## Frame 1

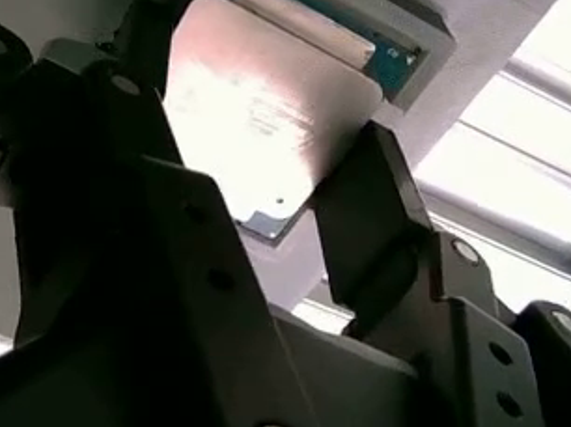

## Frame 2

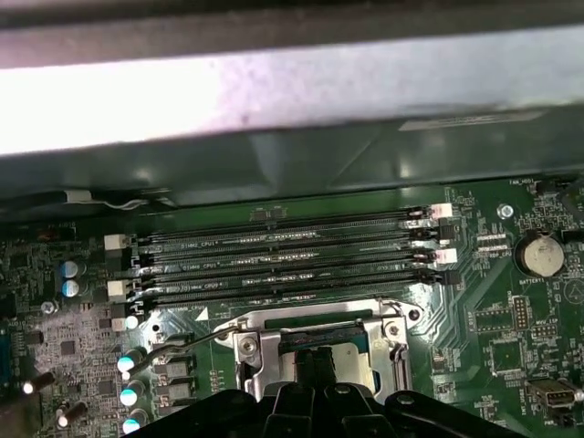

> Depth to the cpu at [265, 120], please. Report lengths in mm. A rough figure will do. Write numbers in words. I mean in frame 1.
one hundred forty-five millimetres
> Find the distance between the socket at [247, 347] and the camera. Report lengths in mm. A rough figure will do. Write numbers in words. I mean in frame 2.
one hundred seventy-one millimetres
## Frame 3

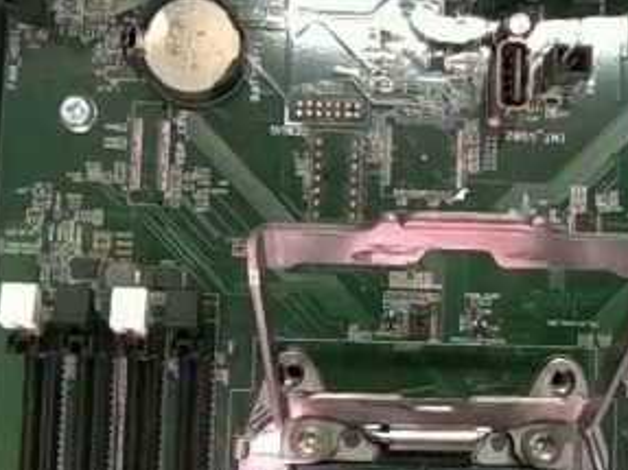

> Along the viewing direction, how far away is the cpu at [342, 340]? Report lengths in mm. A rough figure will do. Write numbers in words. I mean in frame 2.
one hundred seventy-two millimetres
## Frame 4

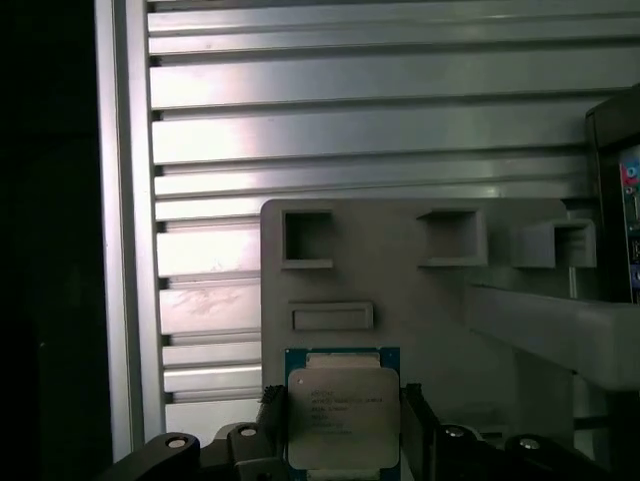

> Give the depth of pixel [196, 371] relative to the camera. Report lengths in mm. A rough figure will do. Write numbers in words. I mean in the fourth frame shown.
two hundred seventy-seven millimetres
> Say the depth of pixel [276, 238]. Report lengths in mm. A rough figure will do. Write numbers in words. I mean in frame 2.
one hundred seventy-six millimetres
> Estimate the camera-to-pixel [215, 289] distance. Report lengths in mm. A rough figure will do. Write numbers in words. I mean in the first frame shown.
seventy-seven millimetres
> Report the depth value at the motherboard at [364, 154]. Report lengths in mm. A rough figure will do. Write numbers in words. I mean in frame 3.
one hundred eighty-two millimetres
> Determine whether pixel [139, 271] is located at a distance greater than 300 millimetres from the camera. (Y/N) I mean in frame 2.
N
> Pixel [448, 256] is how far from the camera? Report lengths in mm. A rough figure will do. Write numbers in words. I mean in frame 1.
one hundred twenty millimetres
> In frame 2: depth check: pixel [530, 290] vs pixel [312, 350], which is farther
pixel [530, 290]
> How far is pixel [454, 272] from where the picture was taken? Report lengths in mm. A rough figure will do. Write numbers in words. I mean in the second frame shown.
one hundred sixty-two millimetres
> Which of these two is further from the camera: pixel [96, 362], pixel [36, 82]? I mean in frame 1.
pixel [36, 82]
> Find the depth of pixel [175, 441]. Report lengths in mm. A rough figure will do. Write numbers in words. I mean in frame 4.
one hundred four millimetres
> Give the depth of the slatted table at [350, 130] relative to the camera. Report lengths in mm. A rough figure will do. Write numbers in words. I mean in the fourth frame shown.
two hundred eighty-six millimetres
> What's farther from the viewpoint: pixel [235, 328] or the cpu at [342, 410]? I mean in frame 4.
pixel [235, 328]
